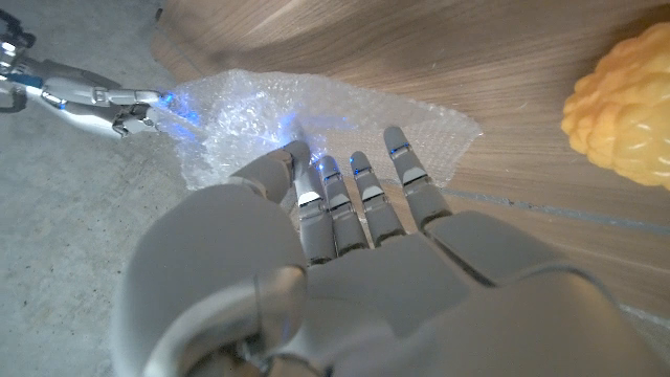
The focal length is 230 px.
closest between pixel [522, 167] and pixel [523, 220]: pixel [522, 167]
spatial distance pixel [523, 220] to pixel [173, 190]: 97.2 cm
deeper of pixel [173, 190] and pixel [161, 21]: pixel [173, 190]
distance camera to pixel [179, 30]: 49.5 cm
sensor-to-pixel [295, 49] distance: 34.9 cm
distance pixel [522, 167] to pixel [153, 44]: 88.4 cm
